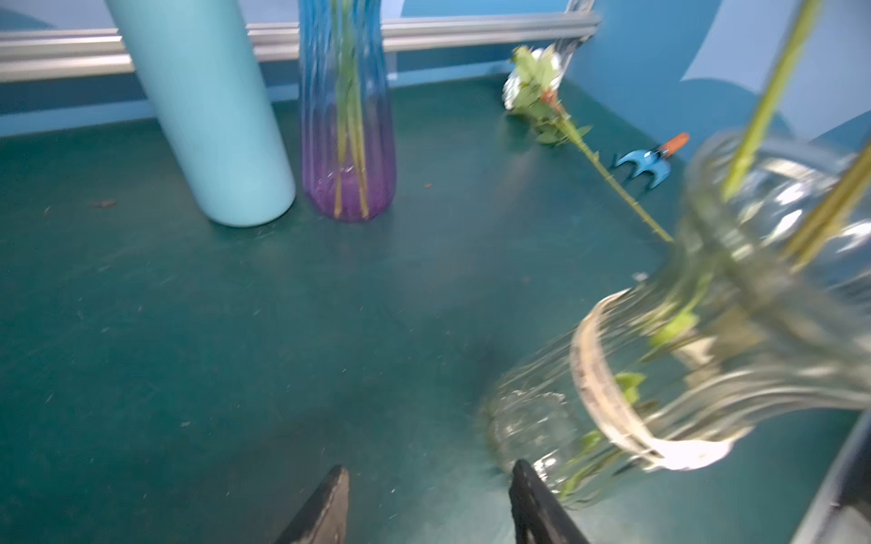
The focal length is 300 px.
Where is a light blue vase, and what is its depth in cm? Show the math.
Location: (207, 122)
Opposite edges: (159, 123), (262, 77)
Size in pixels = sqrt((262 - 159)**2 + (123 - 77)**2) = 113 px
Actual size ~ 8.6 cm
Depth = focal length * actual size / size in pixels = 300 * 8.6 / 113 = 22.8 cm
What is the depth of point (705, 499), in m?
0.237
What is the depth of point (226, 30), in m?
0.210
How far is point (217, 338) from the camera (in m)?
0.249
